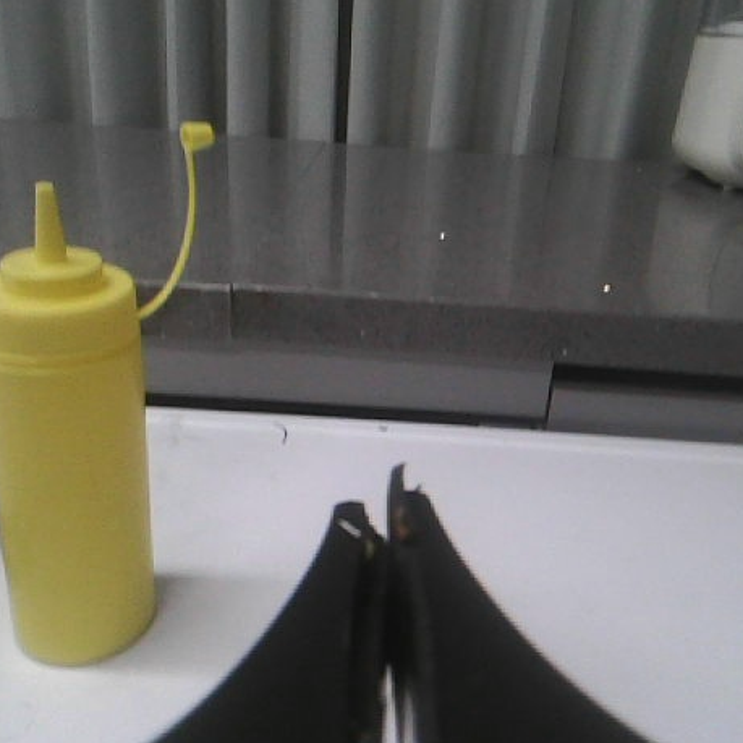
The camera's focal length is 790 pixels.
the bottle approach depth from the fingertips (cm) ... 18.1
the bottle left or right of hand ... left
